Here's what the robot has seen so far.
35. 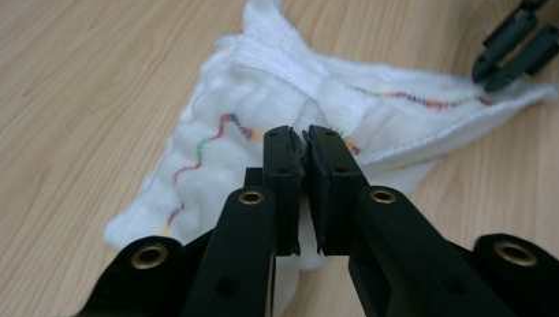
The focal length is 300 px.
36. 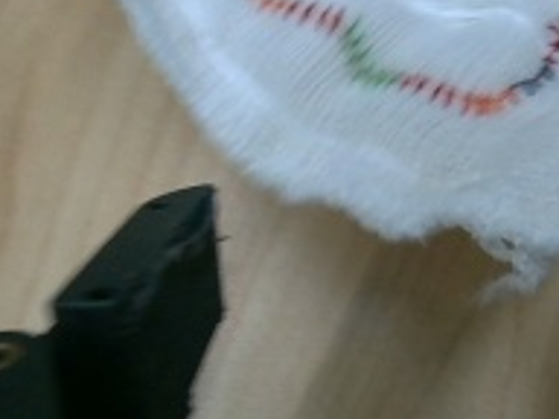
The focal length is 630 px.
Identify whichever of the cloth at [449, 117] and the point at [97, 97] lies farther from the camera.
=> The point at [97, 97] is further.
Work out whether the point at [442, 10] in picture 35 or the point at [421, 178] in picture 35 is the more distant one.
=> The farther one is the point at [442, 10] in picture 35.
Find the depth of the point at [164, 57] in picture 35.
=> 22.5 cm from the camera.
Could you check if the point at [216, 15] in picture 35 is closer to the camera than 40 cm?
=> yes
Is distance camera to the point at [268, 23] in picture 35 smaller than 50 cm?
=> yes
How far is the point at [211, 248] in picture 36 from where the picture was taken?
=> Roughly 9.5 cm from the viewpoint.
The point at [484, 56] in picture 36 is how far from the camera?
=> The depth is 11.2 cm.
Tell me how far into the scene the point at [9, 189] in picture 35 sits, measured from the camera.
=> 18.3 cm or so.
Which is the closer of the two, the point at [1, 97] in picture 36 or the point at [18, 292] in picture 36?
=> The point at [18, 292] in picture 36 is closer.
